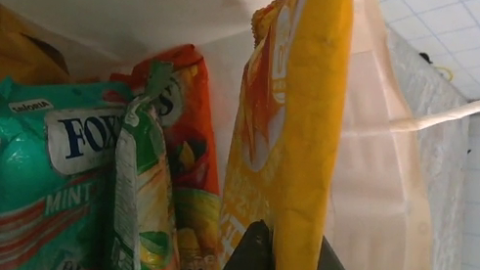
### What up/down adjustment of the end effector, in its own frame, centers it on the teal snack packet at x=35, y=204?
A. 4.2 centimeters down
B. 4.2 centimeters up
A

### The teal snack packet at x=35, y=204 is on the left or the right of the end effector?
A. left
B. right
A

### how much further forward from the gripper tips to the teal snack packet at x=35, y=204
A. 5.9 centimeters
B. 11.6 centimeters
A

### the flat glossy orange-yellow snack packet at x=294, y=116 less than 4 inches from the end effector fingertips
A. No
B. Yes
B

